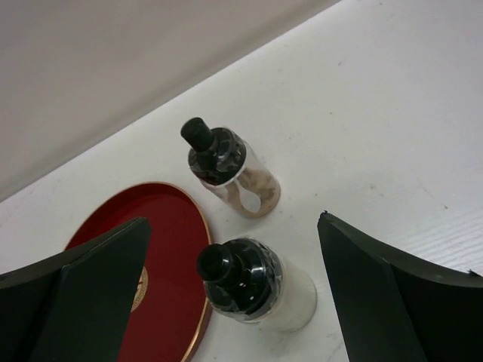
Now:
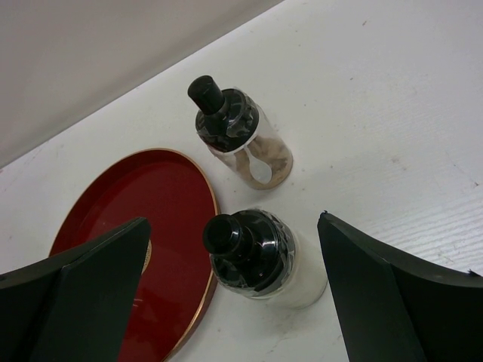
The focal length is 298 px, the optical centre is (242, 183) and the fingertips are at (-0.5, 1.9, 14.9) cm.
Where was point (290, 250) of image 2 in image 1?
[277, 275]
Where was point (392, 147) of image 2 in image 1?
[370, 175]
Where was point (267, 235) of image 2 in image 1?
[255, 262]
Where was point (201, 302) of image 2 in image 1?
[196, 330]
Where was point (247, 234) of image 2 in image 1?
[237, 261]
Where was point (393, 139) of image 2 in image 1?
[370, 168]
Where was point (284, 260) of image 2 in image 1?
[272, 284]
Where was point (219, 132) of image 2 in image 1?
[210, 167]
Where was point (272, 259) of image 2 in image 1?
[260, 284]
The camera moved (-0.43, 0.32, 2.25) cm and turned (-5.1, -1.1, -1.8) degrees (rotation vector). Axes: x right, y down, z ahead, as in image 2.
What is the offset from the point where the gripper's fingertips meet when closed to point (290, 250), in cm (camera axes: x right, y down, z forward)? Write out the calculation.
Match in image 1: (277, 275)
Lens distortion: small
Corrected for the turn = (277, 275) rotated by (5.1, 1.1, 1.8) degrees = (279, 248)
Shift in x = 279 - 290 = -11 px
Pixels from centre = 279 - 242 = 37 px
Depth = (focal length × move right - pixels from centre × move ahead) / shift = (298 × (-0.43) - 37 × 2.25) / (-11) = (-128.14 - 83.25) / (-11) = -211.39 / (-11) = 19.2 cm
Right of the camera = (x - centre x) × depth / focal length = (290 - 242) × 19.2 / 298 = 3.1 cm
Down from the camera = (y - centre y) × depth / focal length = (250 - 183) × 19.2 / 298 = 4.3 cm
Offset = (right, down, depth) - fingertips = (3.1, 4.3, 19.2) - (-0.5, 1.9, 14.9) = (3.6, 2.4, 4.3) cm
Would closing now pinch that exact spot? no
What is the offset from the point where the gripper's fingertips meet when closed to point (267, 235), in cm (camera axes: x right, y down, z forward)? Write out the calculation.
Match in image 1: (255, 262)
Lens distortion: small
Corrected for the turn = (255, 262) rotated by (5.1, 1.1, 1.8) degrees = (258, 235)
Shift in x = 258 - 267 = -9 px, too small to triangulate
Estimated depth ≈ 19.3 cm
Right of the camera = (x - centre x) × depth / focal length = (267 - 242) × 19.3 / 298 = 1.6 cm
Down from the camera = (y - centre y) × depth / focal length = (235 - 183) × 19.3 / 298 = 3.4 cm
Offset = (right, down, depth) - fingertips = (1.6, 3.4, 19.3) - (-0.5, 1.9, 14.9) = (2.1, 1.5, 4.4) cm
Would closing now pinch that exact spot? no
